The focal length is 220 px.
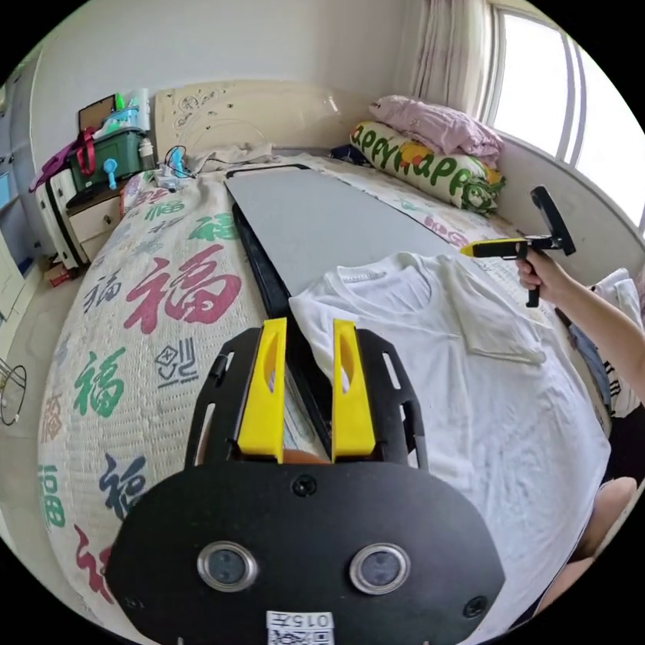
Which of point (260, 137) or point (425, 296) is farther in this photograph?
point (260, 137)

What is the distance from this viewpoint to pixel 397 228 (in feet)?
2.087

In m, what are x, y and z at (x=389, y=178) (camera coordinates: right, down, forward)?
(0.518, -1.069, 1.363)

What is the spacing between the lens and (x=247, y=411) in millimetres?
71

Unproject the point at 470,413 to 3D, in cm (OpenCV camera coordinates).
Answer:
(22.4, 13.7, 26.7)

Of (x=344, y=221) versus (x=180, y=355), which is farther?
(x=344, y=221)

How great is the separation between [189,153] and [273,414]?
6.765 ft

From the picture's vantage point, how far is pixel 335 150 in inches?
65.60

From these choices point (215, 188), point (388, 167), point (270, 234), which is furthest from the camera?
point (388, 167)

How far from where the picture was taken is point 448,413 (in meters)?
0.267

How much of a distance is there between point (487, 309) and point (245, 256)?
596mm

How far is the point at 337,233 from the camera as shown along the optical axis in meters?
0.566

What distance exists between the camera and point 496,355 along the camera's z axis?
1.105ft

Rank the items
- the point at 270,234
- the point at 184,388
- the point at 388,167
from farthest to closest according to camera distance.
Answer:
the point at 388,167, the point at 270,234, the point at 184,388

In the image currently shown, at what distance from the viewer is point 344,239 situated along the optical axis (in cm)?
54.4

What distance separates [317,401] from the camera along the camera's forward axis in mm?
273

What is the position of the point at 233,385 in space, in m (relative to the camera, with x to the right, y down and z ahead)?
(-0.035, 0.025, 0.079)

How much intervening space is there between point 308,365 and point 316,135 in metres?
2.340

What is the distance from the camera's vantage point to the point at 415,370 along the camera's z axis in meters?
0.310

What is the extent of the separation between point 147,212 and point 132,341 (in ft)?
2.486

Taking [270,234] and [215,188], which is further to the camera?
[215,188]

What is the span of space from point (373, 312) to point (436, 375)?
150 millimetres

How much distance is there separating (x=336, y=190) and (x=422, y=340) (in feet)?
2.632
